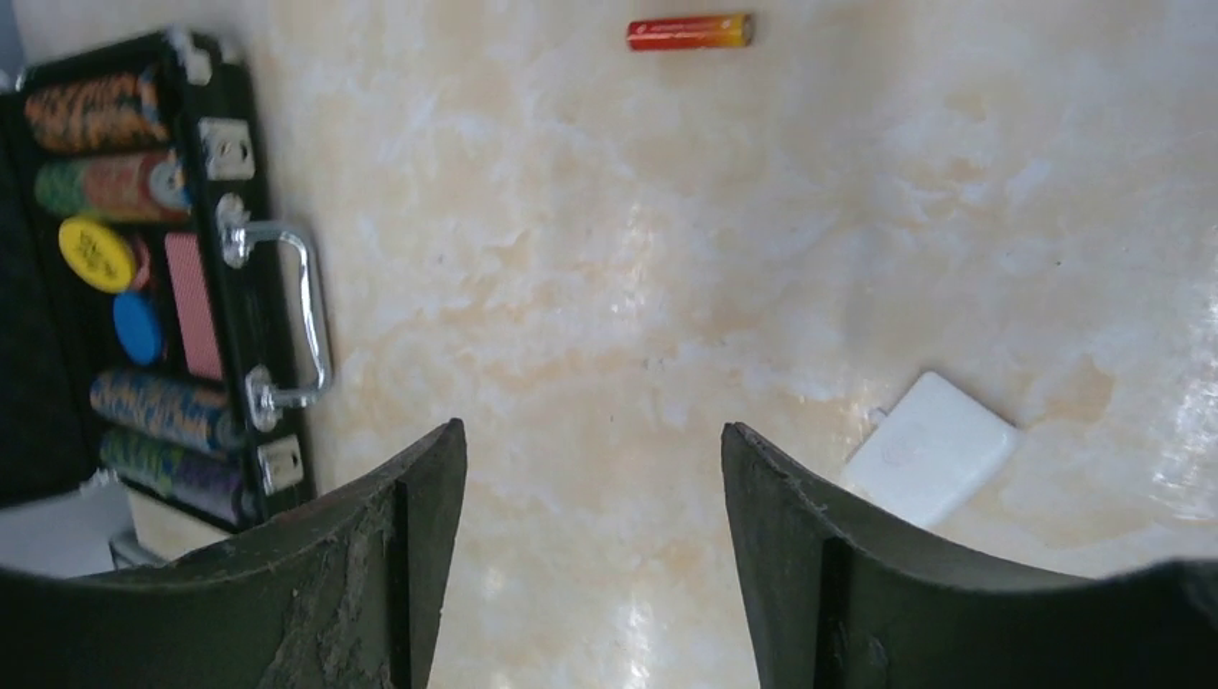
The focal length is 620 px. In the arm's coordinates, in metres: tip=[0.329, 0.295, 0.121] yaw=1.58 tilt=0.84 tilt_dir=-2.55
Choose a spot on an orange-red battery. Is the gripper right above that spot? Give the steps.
Orange-red battery: pixel (691, 29)
Spot straight below the gripper: (738, 357)
Gap right in the image: about -0.017 m
Gap up in the image: about 0.114 m
Image right, in the arm's axes = (cos(yaw), sin(yaw)) = (cos(1.58), sin(1.58)) = (-0.009, 1.000)
Image up, in the arm's axes = (-sin(yaw), cos(yaw)) = (-1.000, -0.009)
Move = gap right * image right + gap up * image up = -0.017 * (-0.009, 1.000) + 0.114 * (-1.000, -0.009) = (-0.114, -0.018) m
Target = tip + move = (0.329, 0.295) + (-0.114, -0.018) = (0.215, 0.277) m
Distance to move = sqrt((-0.114)^2 + (-0.018)^2) = 0.115 m
Lined up (within 0.02 m)? 0.115 >= 0.02, so no
